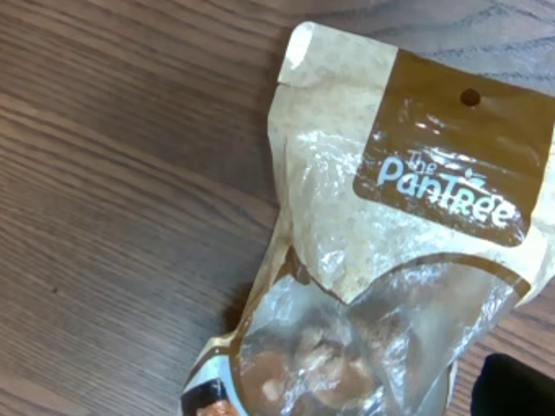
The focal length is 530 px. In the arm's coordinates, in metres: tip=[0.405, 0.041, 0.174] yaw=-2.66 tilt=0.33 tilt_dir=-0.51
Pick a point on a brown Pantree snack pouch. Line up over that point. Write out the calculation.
Brown Pantree snack pouch: at (454, 180)
Spot straight below the gripper: (277, 204)
Gap right in the picture ≈ 0.071 m
Gap up in the picture ≈ 0.018 m
Picture right, in the arm's axes = (cos(yaw), sin(yaw)) = (cos(-2.66), sin(-2.66)) = (-0.886, -0.463)
Picture up, in the arm's axes = (-sin(yaw), cos(yaw)) = (0.463, -0.886)
Move = gap right × picture right + gap up × picture up = 0.071 × (-0.886, -0.463) + 0.018 × (0.463, -0.886) = (-0.055, -0.049) m
New position = tip + move = (0.405, 0.041) + (-0.055, -0.049) = (0.350, -0.008) m
Distance to move = √((-0.055)² + (-0.049)²) = 0.074 m
Lined up before moving (within 0.02 m)? 0.074 ≥ 0.02, so no
